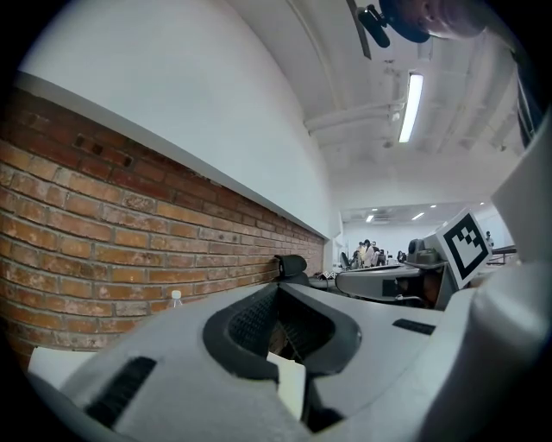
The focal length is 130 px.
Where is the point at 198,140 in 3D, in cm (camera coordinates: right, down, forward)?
(-25.6, -26.3, 35.1)

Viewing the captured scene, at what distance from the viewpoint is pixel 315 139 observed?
2064 millimetres

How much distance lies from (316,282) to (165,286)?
129.0cm

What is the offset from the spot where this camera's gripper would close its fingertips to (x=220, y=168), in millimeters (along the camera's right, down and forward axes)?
(-213, -241, 324)

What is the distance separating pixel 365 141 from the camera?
1.939 metres

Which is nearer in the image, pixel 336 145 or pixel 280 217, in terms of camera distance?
pixel 280 217

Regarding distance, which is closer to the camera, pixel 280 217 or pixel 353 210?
pixel 280 217

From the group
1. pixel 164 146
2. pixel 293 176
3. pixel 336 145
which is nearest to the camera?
pixel 164 146

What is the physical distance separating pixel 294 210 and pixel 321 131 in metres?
1.483

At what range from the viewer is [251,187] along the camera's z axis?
0.582m

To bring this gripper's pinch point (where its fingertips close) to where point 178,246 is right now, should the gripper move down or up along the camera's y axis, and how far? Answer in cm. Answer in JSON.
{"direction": "down", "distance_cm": 4.4}

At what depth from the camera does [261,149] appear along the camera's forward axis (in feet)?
2.159

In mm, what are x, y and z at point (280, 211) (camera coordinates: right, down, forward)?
(28, -63, 894)

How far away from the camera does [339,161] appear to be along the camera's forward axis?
277.8 cm

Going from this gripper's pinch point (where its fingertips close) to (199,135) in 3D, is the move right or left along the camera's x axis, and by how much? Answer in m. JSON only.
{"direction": "left", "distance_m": 0.265}

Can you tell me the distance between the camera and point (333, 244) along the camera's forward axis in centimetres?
269.9

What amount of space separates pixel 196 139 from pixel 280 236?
89.8cm

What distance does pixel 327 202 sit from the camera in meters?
2.475

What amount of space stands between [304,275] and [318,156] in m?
2.015

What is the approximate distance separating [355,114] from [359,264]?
8.466ft

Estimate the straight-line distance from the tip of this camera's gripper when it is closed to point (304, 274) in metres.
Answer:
1.092

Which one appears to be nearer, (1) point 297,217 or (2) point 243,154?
(2) point 243,154

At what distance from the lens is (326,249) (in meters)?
2.729

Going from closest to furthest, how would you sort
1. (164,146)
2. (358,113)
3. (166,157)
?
(164,146) < (166,157) < (358,113)

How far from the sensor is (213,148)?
40.4cm

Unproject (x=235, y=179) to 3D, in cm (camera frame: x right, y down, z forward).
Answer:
(-16.4, -16.3, 50.0)

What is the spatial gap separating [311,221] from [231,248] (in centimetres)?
101.0
